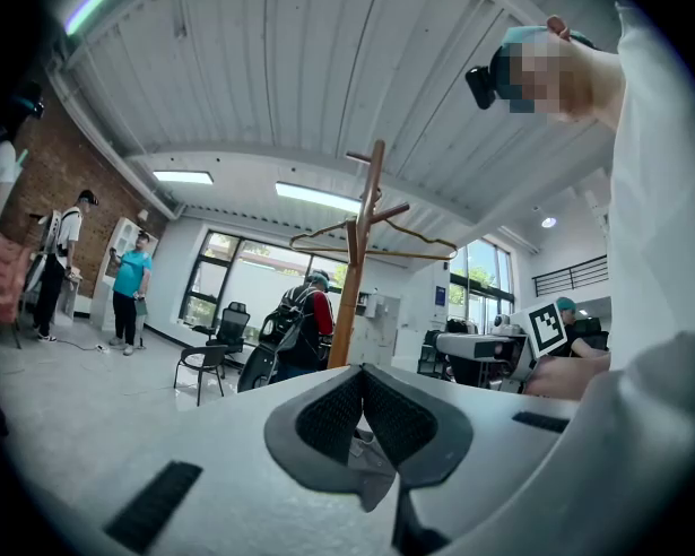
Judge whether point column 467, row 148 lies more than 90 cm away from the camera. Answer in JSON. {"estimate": true}
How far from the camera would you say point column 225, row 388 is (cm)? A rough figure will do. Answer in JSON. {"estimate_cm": 176}
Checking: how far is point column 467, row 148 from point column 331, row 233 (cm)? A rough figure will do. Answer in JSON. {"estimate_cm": 269}
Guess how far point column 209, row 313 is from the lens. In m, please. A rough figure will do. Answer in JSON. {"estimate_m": 3.09}
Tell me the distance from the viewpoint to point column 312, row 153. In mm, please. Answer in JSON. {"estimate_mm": 1664}
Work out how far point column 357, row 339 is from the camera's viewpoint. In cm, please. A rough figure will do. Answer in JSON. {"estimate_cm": 273}
